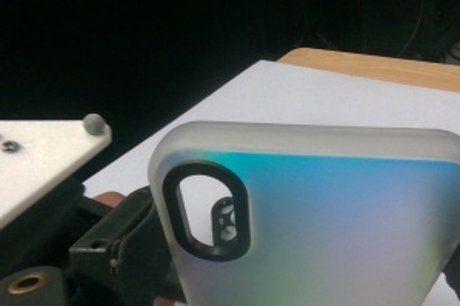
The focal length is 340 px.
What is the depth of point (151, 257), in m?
0.079
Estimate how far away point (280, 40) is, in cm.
151.4
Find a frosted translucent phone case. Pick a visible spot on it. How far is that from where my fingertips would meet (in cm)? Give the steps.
Where the fingertips would meet: pixel (294, 203), depth ~ 11.2 cm
Frosted translucent phone case: pixel (359, 197), depth ~ 6.9 cm
Forward = object depth - fingertip depth = 6.9 - 11.2 = -4.3 cm
Right of the fingertips ~ 1.0 cm
Down from the fingertips ~ -0.4 cm
Total distance = sqrt(forward**2 + right**2 + down**2) = sqrt((-4.3)**2 + 1.0**2 + (-0.4)**2) = 4.4 cm
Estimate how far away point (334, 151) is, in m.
0.063
